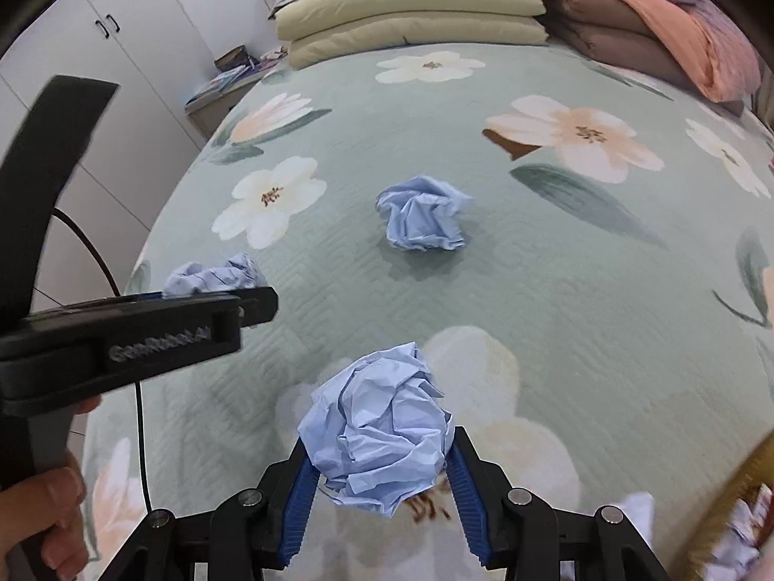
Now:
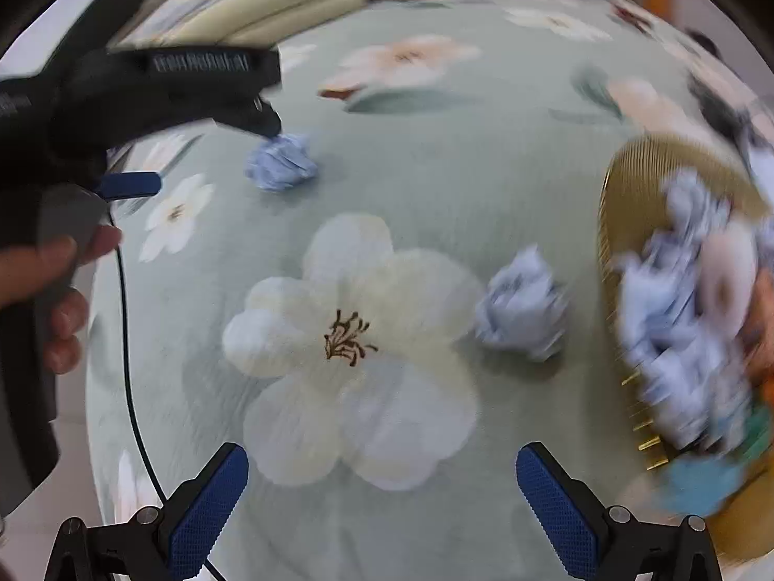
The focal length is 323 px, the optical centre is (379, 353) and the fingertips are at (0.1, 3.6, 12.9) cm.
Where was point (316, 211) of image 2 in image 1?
[444, 303]
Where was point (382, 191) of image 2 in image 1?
[525, 316]
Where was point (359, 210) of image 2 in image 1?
[493, 330]
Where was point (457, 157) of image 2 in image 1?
[618, 312]
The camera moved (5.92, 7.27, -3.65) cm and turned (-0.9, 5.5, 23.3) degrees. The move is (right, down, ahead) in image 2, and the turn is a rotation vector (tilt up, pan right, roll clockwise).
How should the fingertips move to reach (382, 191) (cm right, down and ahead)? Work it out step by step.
Same point in image 1: (525, 316)
Lens distortion: too large to triangulate
Estimated depth: about 23.8 cm
Right of the camera: about 0.2 cm
Down from the camera: about -13.2 cm
Offset = (right, down, depth) - fingertips = (0.2, -13.2, 23.8) - (0.1, 3.6, 12.9) = (0.1, -16.8, 10.9) cm
Between the fingers? no
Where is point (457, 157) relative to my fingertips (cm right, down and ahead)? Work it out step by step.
Same point in image 1: (618, 312)
Lens distortion: too large to triangulate
Estimated depth: about 22.8 cm
Right of the camera: about 6.6 cm
Down from the camera: about -16.5 cm
Offset = (right, down, depth) - fingertips = (6.6, -16.5, 22.8) - (0.1, 3.6, 12.9) = (6.5, -20.1, 9.9) cm
Between the fingers? no
